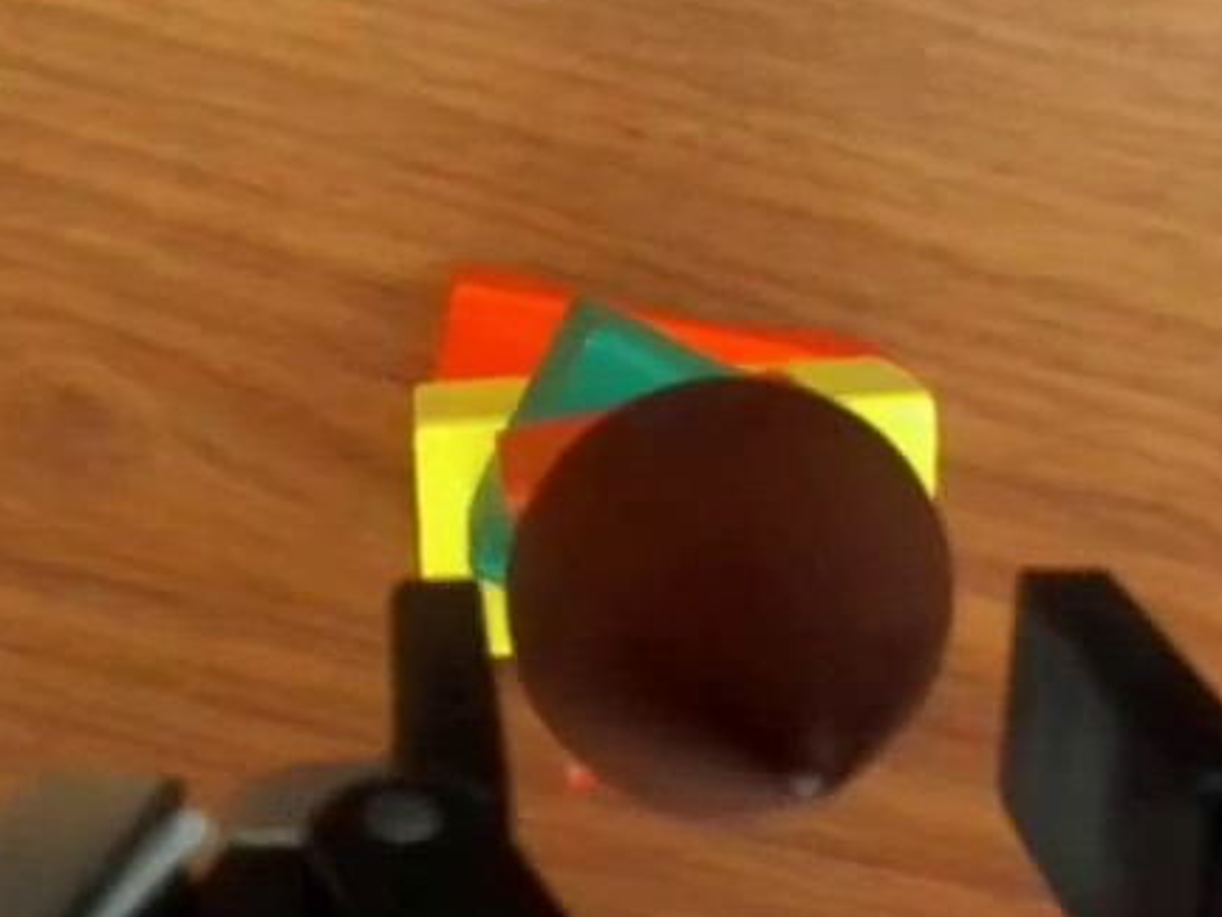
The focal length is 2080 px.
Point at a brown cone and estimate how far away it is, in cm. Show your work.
Location: (734, 558)
Endpoints: (570, 752), (884, 437)
Size in the image = sqrt((884 - 570)^2 + (752 - 437)^2) = 445 px
Physical size: about 3.7 cm
Depth = focal length * physical size / size in the image = 2080 * 3.7 / 445 = 17.3 cm
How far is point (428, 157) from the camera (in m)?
0.290
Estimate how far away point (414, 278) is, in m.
0.293
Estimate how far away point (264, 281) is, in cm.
29.4
